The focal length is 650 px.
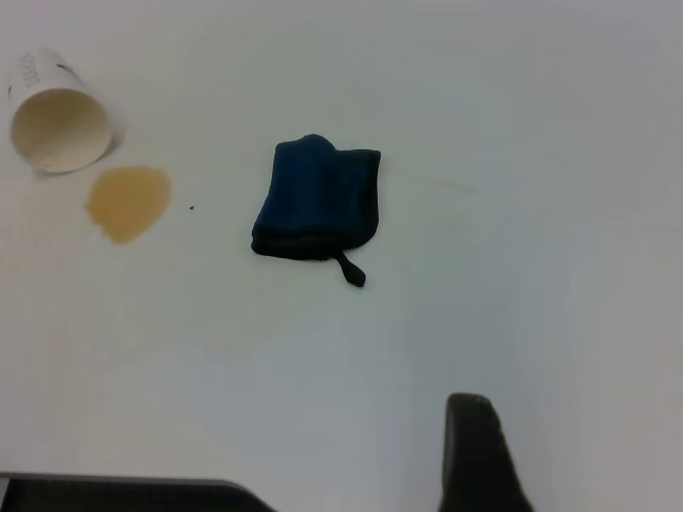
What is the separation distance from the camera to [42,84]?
580mm

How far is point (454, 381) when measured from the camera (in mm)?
481

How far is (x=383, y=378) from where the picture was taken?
1.599 feet

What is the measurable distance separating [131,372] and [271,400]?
115 mm

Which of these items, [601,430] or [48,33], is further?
[48,33]

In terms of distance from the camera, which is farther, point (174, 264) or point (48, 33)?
point (48, 33)

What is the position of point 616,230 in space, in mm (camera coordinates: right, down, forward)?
(231, -25, 539)

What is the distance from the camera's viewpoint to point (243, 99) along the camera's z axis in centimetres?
66.6

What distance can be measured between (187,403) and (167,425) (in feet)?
0.068

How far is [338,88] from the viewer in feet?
2.180

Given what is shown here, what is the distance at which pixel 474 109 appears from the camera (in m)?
0.630

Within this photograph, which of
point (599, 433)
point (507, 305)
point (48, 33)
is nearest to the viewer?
point (599, 433)

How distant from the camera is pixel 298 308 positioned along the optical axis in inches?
20.77

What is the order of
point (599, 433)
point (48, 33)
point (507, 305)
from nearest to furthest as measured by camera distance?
1. point (599, 433)
2. point (507, 305)
3. point (48, 33)

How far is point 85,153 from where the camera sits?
2.084 feet

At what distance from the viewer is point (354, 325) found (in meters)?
0.514

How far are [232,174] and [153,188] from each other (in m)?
0.075

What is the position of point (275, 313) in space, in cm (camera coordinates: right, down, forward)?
(-4.9, 4.2, 52.7)

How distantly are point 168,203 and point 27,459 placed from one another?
244mm

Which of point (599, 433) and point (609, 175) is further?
point (609, 175)

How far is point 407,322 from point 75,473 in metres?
0.267

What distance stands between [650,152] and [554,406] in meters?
0.264

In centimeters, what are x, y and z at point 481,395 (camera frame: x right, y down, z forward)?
(10.6, 9.7, 47.3)
